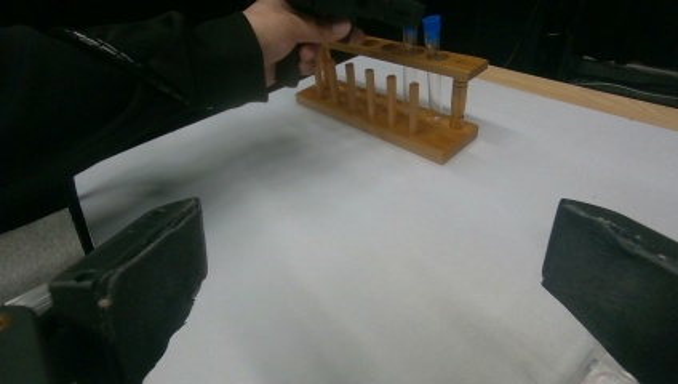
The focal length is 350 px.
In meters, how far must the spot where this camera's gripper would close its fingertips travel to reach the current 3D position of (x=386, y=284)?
0.154

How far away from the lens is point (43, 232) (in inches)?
49.56

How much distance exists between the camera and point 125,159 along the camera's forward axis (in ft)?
1.396

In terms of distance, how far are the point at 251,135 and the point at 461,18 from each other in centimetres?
132.1

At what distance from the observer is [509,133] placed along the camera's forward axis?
379mm

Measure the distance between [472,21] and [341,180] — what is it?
1.369m

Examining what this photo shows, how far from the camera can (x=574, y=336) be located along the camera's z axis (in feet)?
0.685

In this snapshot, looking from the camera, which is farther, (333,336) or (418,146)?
(418,146)

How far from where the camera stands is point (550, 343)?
8.17 inches

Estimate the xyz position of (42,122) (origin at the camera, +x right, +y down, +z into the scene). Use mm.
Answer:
(-203, -48, 237)

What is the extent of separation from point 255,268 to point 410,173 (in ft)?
0.569

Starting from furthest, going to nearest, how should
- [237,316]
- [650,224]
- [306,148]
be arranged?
[306,148] > [650,224] > [237,316]

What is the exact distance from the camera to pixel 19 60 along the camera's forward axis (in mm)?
227

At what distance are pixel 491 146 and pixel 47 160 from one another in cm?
39.2

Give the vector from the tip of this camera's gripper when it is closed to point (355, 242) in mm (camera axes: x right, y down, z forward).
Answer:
(6, 33, 173)

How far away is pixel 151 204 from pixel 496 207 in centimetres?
33.1

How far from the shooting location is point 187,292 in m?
0.080

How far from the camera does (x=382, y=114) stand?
410 mm

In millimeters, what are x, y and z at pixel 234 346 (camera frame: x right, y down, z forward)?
(-68, 101, 227)

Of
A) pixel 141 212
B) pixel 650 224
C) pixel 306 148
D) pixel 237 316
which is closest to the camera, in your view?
pixel 237 316

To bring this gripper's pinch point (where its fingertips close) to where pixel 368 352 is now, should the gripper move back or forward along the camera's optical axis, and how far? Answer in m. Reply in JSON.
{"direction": "forward", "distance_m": 0.103}

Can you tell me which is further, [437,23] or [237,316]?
[437,23]

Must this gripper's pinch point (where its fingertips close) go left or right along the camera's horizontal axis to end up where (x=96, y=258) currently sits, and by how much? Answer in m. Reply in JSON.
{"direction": "left", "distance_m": 0.052}

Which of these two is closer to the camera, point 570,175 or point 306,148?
point 570,175

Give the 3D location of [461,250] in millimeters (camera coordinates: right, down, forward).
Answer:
(95, 45, 268)

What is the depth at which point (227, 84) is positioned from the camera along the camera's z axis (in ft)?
0.970

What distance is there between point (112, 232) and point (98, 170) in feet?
0.439
